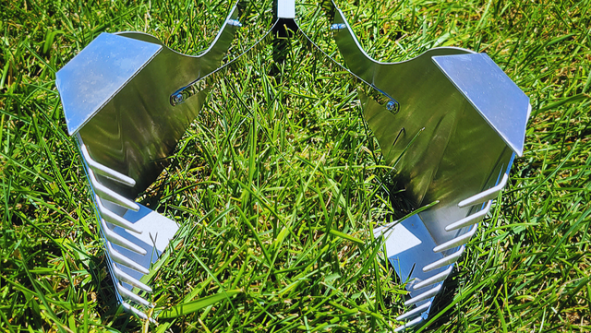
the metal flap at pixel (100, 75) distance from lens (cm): 36.3
